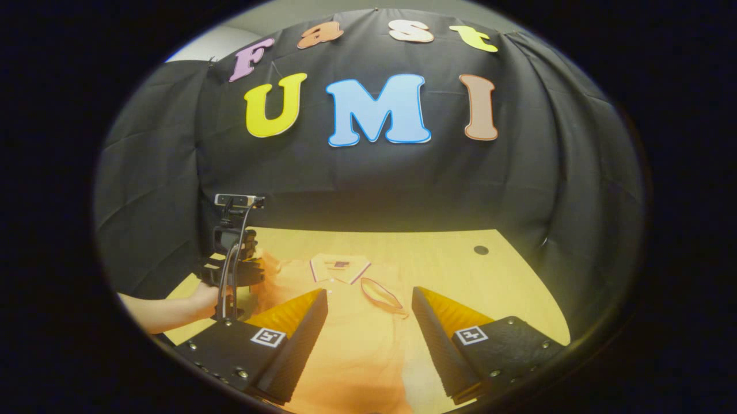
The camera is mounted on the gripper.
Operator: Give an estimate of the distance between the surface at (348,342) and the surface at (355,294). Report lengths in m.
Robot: 0.147 m.
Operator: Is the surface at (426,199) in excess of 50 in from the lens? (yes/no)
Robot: No.
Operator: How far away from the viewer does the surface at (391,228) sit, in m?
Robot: 0.689 m.
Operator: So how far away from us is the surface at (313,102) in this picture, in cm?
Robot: 53.9 cm.
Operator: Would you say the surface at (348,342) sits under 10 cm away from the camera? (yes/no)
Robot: No.
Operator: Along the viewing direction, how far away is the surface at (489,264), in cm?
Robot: 45.3 cm.
